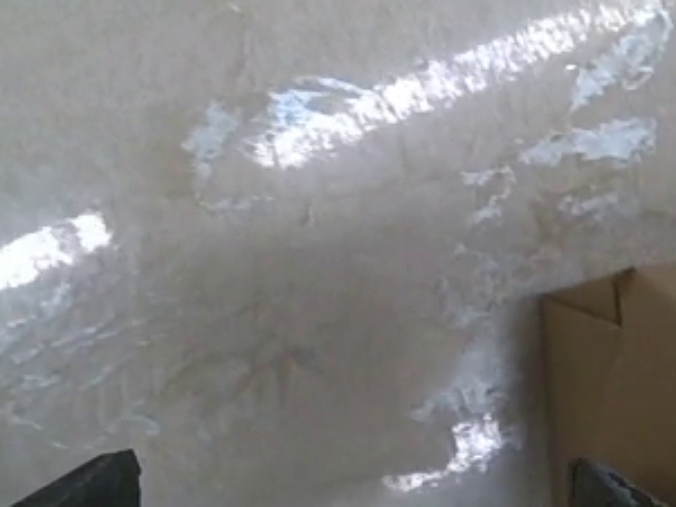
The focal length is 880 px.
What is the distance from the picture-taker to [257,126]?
207 millimetres

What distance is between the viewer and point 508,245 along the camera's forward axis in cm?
21.2

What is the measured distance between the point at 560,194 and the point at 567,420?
0.055 meters

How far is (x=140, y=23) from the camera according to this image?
204 mm

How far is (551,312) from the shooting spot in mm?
209

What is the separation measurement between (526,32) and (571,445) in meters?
0.098

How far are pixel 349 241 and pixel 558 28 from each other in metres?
0.071

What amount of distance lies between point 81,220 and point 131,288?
0.019 meters

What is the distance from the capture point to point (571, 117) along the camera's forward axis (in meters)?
0.211

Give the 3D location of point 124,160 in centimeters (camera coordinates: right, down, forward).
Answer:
(-4.8, -2.1, 20.5)

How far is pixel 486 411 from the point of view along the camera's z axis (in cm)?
21.3

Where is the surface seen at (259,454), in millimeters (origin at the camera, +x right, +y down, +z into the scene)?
(-19, 49, 210)

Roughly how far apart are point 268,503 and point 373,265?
0.208ft

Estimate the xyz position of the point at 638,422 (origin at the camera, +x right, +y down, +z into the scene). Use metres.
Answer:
(0.059, 0.033, 0.166)

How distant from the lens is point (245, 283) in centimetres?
20.8

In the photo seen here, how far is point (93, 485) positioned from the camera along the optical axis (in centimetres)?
12.6

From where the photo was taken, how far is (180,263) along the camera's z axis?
0.207 m

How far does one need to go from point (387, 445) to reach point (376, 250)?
0.048 meters
